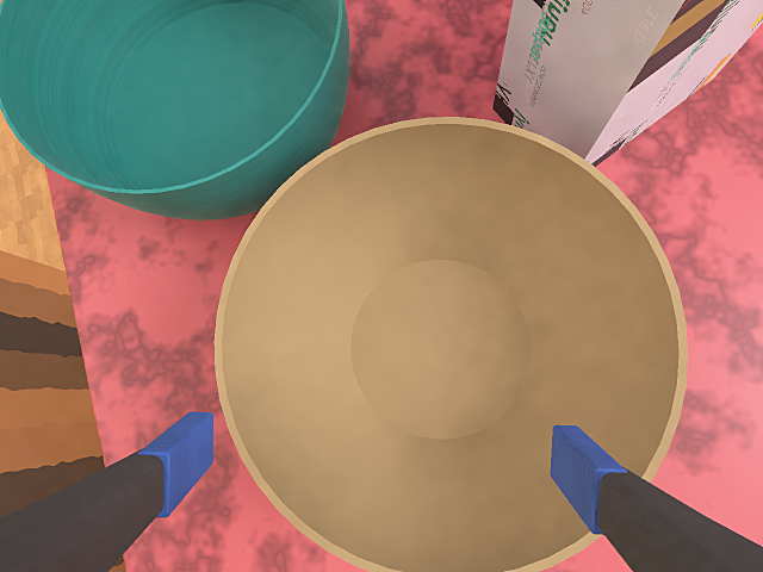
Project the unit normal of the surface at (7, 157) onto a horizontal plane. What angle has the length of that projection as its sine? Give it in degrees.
0 degrees
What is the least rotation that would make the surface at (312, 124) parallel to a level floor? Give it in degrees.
87 degrees
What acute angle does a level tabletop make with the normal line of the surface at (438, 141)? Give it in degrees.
17 degrees
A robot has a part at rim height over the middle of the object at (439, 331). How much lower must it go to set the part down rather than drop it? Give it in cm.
6.1 cm
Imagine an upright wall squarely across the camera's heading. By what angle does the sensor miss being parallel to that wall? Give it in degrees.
77 degrees
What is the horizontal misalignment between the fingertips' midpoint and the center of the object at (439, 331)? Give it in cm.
3.7 cm
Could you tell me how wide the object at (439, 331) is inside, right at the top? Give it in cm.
15.7 cm
